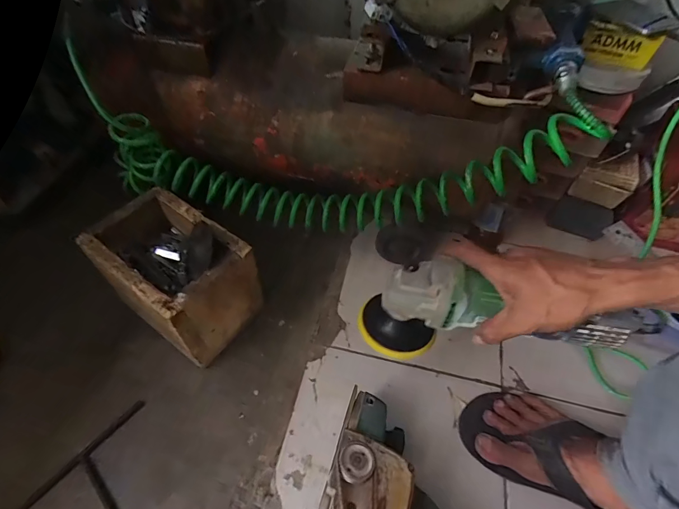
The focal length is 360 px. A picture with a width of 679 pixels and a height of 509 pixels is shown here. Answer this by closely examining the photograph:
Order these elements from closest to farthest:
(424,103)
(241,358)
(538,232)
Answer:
1. (424,103)
2. (241,358)
3. (538,232)

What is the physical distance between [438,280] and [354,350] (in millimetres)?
250

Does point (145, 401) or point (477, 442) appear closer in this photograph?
point (477, 442)

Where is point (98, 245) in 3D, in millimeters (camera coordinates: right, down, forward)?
(-319, -11, 474)

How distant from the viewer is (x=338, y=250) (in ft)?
2.152

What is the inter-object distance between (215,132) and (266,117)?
92 mm

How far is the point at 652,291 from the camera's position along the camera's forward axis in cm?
29.0

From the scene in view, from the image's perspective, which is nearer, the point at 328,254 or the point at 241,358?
the point at 241,358

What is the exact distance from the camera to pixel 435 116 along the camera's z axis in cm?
47.2

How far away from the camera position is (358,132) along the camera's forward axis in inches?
19.81

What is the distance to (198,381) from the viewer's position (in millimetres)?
546

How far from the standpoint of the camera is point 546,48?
1.457 feet

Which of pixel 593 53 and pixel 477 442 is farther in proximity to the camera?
pixel 593 53

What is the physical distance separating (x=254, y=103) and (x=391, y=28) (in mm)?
214

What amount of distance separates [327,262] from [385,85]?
30.9cm

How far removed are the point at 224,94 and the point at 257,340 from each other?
38.0 cm

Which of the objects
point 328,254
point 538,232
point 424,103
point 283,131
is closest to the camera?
point 424,103

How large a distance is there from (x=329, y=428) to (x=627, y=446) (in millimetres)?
352

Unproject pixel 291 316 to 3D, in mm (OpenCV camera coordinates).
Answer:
(-82, 106, 612)

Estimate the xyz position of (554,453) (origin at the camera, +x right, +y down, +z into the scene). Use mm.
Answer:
(266, 247, 443)

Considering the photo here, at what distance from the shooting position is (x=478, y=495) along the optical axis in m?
0.472

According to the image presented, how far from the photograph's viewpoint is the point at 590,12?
1.685 feet

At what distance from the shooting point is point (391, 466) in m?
0.377
